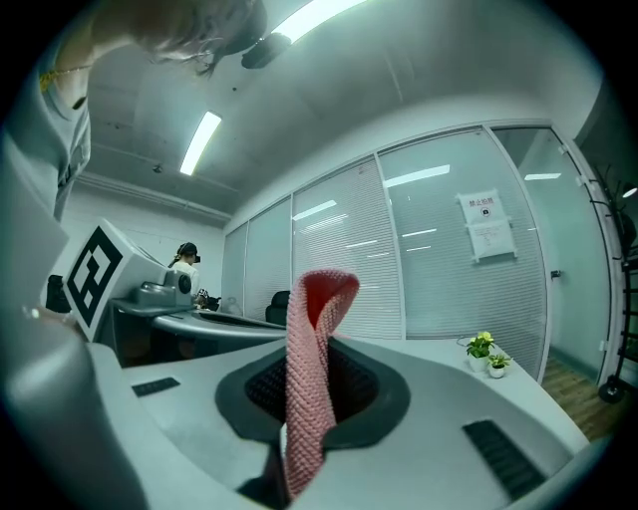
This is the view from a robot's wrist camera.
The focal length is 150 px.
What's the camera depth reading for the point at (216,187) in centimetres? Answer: 255.1
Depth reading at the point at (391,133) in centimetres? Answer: 110.9
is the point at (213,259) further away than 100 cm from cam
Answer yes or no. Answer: yes
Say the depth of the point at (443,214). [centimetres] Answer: 84.9
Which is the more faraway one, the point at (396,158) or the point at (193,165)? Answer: point at (193,165)
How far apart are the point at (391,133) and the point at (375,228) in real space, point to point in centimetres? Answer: 98.8
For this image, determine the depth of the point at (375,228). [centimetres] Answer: 113.9
